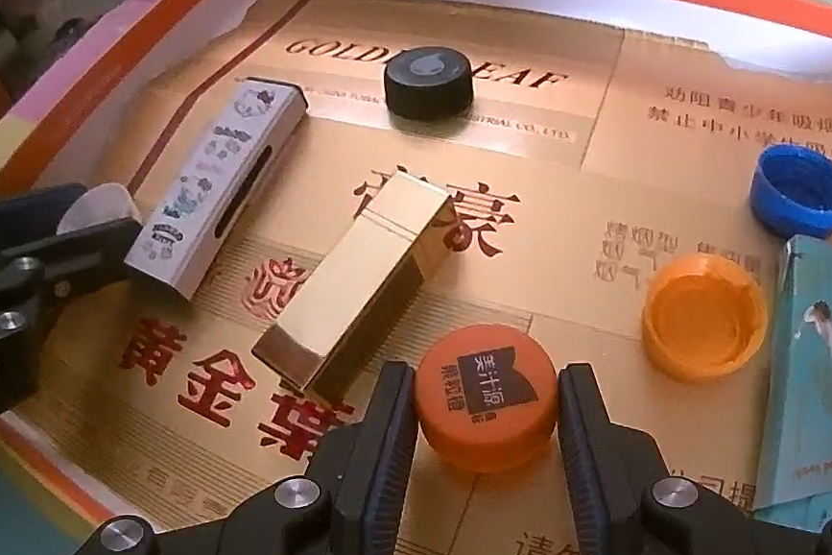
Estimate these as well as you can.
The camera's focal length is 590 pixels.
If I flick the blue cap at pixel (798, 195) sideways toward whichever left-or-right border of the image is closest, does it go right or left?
right
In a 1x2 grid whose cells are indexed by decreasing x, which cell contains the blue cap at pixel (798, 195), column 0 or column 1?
column 0
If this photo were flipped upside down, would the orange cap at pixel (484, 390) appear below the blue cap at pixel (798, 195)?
no
